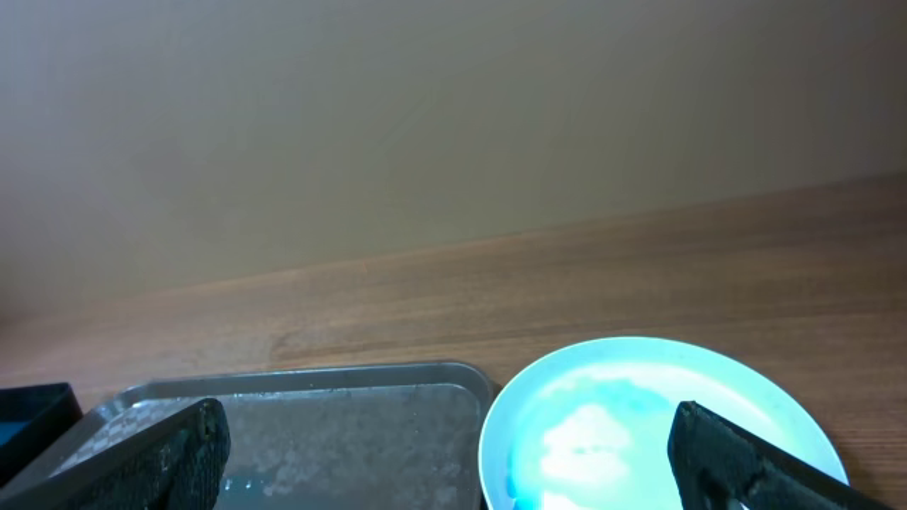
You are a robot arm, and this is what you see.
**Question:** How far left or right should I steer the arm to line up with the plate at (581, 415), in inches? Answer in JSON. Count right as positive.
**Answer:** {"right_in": 3.5}

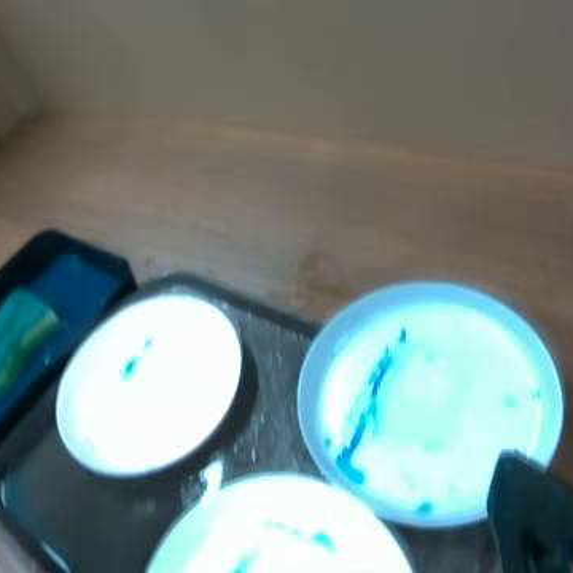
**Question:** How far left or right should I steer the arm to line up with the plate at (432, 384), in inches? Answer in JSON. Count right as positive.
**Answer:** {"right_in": 5.7}

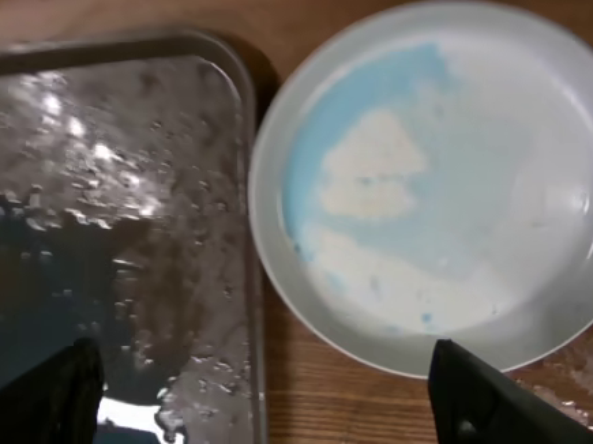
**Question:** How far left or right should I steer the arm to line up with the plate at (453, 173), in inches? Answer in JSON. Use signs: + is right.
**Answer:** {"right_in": 3.9}

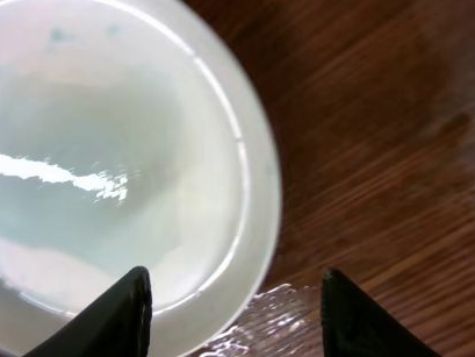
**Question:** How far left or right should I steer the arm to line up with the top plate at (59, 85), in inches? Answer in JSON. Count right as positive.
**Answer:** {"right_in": -3.0}

